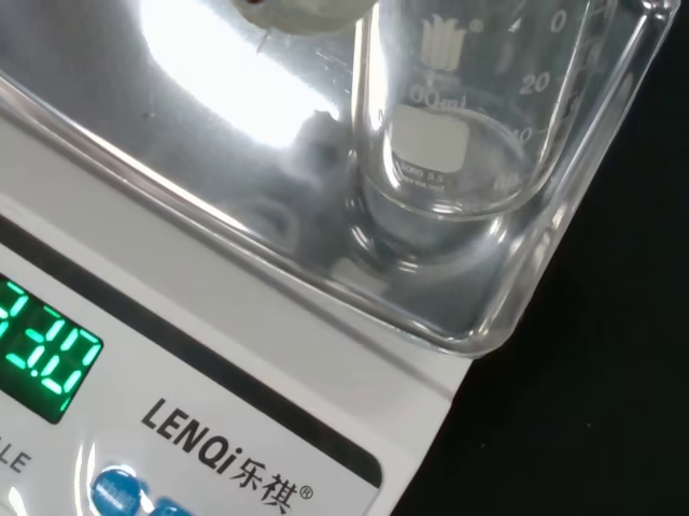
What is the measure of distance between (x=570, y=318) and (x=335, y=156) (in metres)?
0.121

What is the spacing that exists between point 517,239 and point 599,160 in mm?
37

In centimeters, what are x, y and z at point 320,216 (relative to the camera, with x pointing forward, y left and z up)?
(16.9, 0.7, 1.1)

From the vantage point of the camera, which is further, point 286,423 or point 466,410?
point 466,410

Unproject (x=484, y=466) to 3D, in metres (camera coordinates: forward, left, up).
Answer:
(0.221, -0.046, -0.070)

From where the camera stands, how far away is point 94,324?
0.552ft

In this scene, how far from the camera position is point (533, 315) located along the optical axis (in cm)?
24.5

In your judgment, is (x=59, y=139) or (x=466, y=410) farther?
(x=466, y=410)

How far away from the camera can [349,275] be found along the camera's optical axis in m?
0.162

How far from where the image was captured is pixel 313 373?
16.4 centimetres

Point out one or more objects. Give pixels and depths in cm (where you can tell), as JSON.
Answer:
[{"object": "pan", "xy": [214, 141], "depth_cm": 17.2}, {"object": "green lit display", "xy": [42, 349], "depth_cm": 16.9}, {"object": "beaker", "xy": [474, 117]}, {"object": "balance", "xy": [269, 398], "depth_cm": 16.3}]

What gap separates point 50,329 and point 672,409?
0.208m

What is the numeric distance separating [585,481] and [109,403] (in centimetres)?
15.7

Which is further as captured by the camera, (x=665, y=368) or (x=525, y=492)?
(x=665, y=368)

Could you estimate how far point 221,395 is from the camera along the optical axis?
6.45 inches

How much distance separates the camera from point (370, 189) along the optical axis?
175mm

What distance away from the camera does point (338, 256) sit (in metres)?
0.165

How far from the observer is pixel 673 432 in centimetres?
23.5
